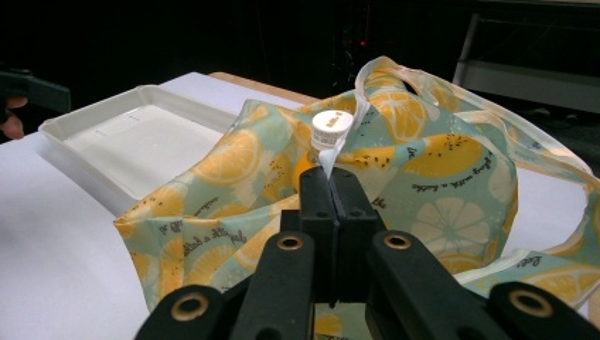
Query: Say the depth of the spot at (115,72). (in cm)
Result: 108 centimeters.
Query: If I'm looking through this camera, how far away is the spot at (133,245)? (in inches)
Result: 5 inches.
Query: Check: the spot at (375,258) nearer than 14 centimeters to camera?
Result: Yep.
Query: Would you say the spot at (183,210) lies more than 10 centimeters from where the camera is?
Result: Yep.
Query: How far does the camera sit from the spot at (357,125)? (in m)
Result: 0.13 meters.
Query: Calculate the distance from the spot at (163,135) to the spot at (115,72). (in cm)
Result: 75 centimeters.
